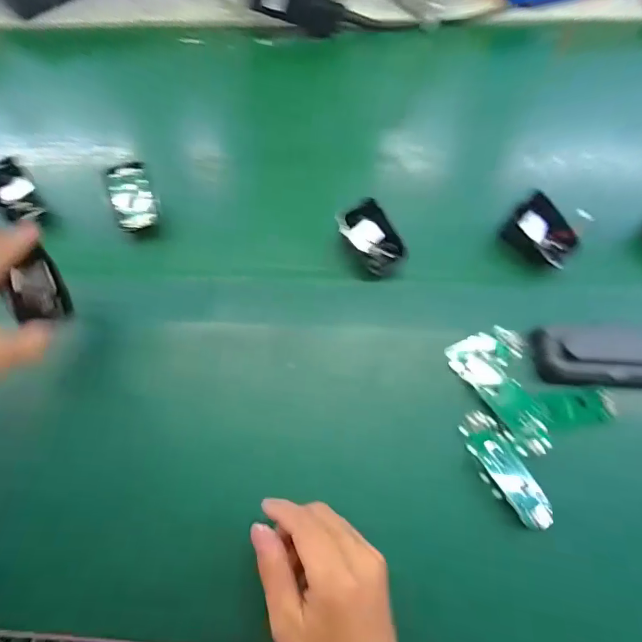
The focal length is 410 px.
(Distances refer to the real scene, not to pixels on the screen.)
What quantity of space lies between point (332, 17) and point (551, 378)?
1.665 ft

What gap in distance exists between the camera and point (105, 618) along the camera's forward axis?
381 millimetres

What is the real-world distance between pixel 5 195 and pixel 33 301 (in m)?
0.172

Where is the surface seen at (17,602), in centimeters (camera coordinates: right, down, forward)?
(-25.9, 24.1, 32.9)

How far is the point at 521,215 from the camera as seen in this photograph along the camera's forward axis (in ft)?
1.340

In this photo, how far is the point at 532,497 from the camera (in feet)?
1.054

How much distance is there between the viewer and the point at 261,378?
0.548 meters

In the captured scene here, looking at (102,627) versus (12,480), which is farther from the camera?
(102,627)

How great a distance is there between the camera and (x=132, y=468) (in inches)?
17.23

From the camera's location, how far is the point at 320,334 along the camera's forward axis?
56.4 cm

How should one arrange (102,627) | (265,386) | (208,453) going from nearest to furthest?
(102,627) < (208,453) < (265,386)

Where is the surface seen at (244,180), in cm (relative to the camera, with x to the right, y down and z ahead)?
(-13.7, -24.6, 72.6)

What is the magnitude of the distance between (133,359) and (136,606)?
0.257m

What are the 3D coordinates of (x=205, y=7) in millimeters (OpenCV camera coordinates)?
(-163, -434, 574)

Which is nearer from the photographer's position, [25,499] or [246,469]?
[25,499]

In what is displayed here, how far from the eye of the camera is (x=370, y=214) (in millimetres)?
396

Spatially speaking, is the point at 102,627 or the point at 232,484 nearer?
the point at 102,627

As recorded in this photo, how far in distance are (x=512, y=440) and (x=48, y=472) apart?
0.412 m

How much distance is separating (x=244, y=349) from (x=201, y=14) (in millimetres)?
468

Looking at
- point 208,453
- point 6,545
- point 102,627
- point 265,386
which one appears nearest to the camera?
point 6,545

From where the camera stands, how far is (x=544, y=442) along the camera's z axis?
0.336 meters

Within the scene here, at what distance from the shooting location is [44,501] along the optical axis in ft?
1.181

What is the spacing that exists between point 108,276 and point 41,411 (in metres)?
0.243
